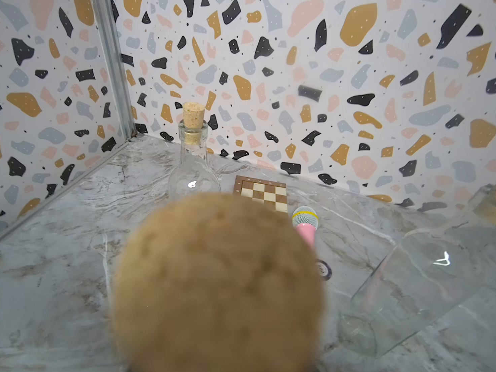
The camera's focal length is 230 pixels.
Based on this wrist cam shot, is the chessboard at [265, 191] left of where the TCP is now? Yes or no?
No.
How far should the hand move laterally to line up with the corked bottle at [429, 274]? Report lengths in inches. Roughly is fine.
Right 8 in.
gripper pushed 2 in where it points... still short of the corked bottle at [429, 274]? Yes or no?
Yes.
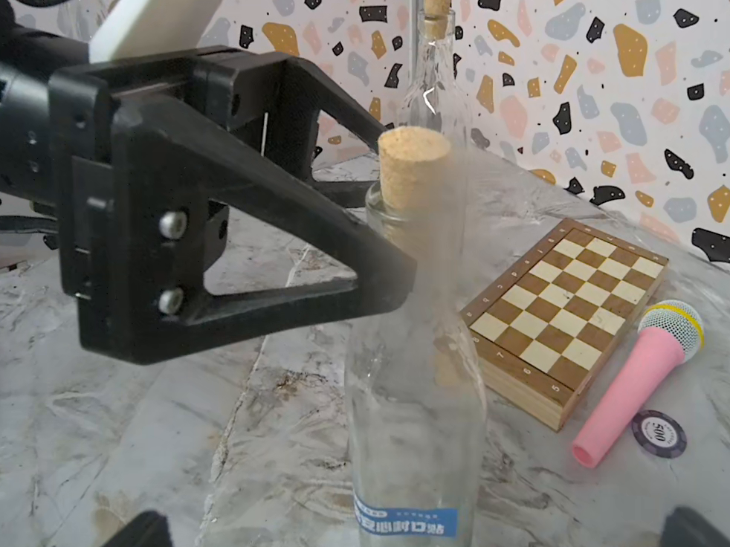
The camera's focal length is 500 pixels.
Based on this wrist cam shot, is the poker chip at [658, 432] left of where the TCP is now? Yes or no?
No.
How far should the hand move laterally to line up with the pink microphone at [673, 336]? Report lengths in inches. Roughly is fine.
Right 8 in.
gripper pushed 8 in where it points... still short of the blue label at [385, 522]? Yes or no?
No.
